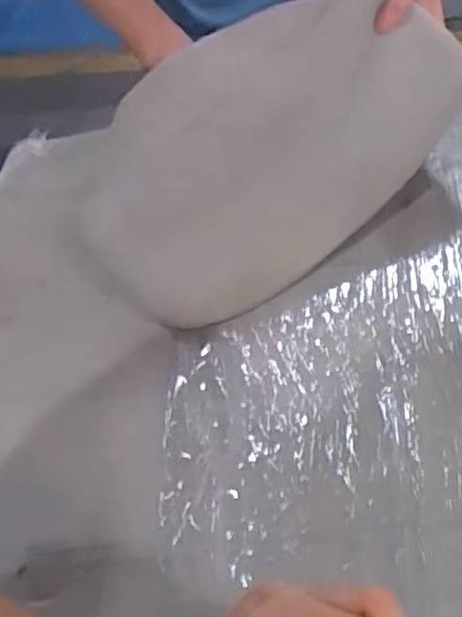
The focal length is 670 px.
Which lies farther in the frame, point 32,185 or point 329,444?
point 32,185

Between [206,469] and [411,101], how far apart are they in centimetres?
41.7

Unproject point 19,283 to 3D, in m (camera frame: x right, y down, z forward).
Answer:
(-0.228, -0.029, 0.801)

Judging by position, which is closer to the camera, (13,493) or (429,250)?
(13,493)

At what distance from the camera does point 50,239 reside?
827 millimetres

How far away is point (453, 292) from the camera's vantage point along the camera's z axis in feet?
2.29

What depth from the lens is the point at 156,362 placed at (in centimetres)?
68.6

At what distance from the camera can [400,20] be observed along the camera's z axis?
71.3 centimetres

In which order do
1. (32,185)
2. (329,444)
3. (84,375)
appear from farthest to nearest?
(32,185) > (84,375) > (329,444)

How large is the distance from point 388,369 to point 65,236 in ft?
1.31

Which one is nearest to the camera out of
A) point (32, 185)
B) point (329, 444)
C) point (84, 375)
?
point (329, 444)

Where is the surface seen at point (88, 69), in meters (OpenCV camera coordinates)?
(-0.489, -0.848, 2.482)

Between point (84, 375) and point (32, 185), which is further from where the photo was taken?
point (32, 185)

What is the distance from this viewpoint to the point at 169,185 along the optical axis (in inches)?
28.48

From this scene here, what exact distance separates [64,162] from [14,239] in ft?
0.45

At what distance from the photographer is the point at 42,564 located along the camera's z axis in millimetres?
606

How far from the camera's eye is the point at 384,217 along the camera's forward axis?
0.77 meters

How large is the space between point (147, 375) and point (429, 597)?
0.32 metres

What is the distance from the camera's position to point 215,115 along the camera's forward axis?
2.310 ft

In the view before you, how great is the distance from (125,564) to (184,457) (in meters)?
0.10

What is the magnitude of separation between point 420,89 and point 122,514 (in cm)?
50.3

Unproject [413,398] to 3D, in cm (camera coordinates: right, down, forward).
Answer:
(17.8, 8.8, 64.2)

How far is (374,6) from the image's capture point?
0.71 m
